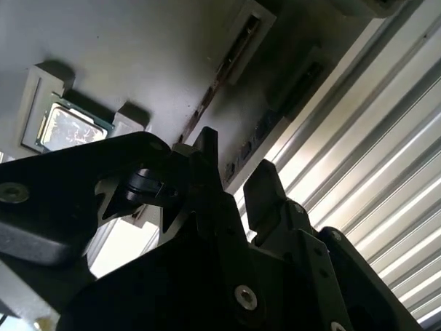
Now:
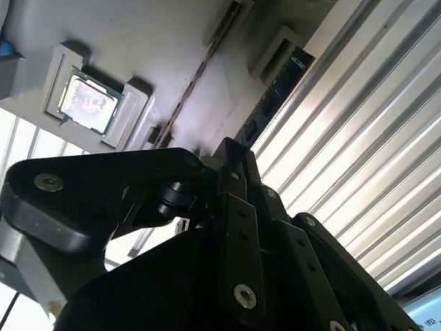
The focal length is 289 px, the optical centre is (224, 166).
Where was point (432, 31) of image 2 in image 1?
out of view
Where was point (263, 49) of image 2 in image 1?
[284, 73]
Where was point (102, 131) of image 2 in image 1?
hidden
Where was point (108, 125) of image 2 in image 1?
hidden
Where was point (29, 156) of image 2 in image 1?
hidden
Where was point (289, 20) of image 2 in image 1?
[318, 38]
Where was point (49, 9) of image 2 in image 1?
[22, 23]
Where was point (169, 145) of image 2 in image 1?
hidden
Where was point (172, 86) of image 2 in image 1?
[173, 116]
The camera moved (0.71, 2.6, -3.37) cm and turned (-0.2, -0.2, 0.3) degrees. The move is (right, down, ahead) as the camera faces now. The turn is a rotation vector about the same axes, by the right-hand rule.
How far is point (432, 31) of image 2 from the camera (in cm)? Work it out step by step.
Same point in image 1: out of view, so can't triangulate
Estimated depth ≈ 18.9 cm
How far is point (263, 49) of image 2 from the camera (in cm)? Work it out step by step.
Same point in image 1: (284, 73)
Lens distortion: small
Without the rotation = (284, 73) rotated by (0.2, 0.2, -0.3) degrees = (285, 72)
Disparity in y = 72 − 49 = 23 px
Pixels from centre = 72 − 166 = -94 px
Depth = (focal length × move down − pixels from centre × move ahead) ÷ disparity = (289 × 2.6 − (-94) × (-3.37)) ÷ 23 = (751.4 − 316.78) ÷ 23 = 434.62 ÷ 23 = 18.9 cm
